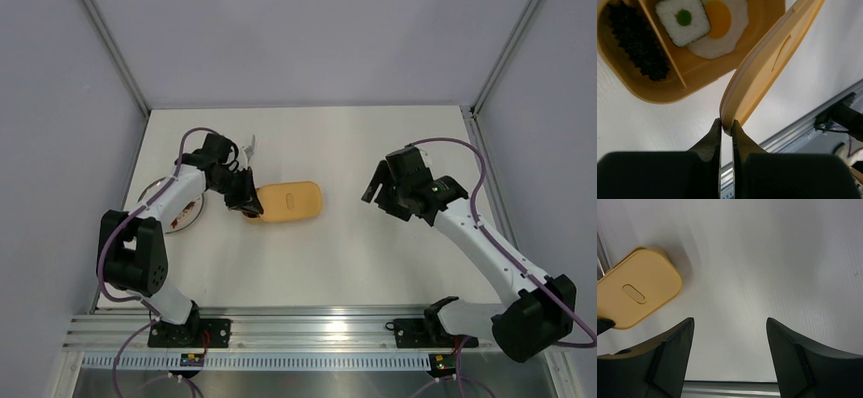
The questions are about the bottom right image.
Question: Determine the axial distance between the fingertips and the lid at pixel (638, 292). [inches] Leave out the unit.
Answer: 4.7

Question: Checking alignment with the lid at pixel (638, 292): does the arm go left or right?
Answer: left

